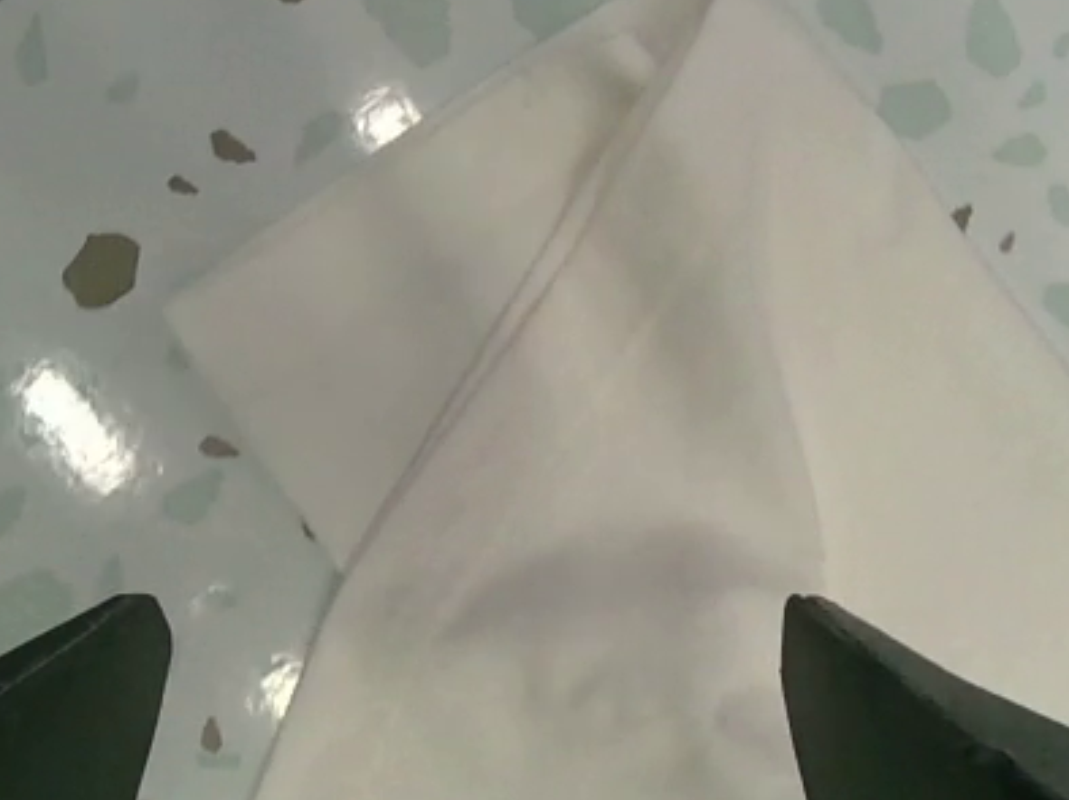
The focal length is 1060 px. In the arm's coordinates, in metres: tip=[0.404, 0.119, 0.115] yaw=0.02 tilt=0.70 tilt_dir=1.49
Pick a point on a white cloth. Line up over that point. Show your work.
White cloth: at (638, 359)
Going straight down, the gripper lands at: (449, 482)
Offset right in the picture: about 0.046 m
Offset up in the picture: about 0.029 m
Picture right, in the arm's axes = (cos(yaw), sin(yaw)) = (cos(0.02), sin(0.02)) = (1.000, 0.020)
Picture up, in the arm's axes = (-sin(yaw), cos(yaw)) = (-0.020, 1.000)
Move = offset right * picture right + offset up * picture up = 0.046 * (1.000, 0.020) + 0.029 * (-0.020, 1.000) = (0.045, 0.030) m
New position = tip + move = (0.404, 0.119) + (0.045, 0.030) = (0.449, 0.149) m
Distance to move = sqrt(0.045^2 + 0.030^2) = 0.054 m
Lined up to begin with (within 0.02 m)? 0.054 >= 0.02, so no
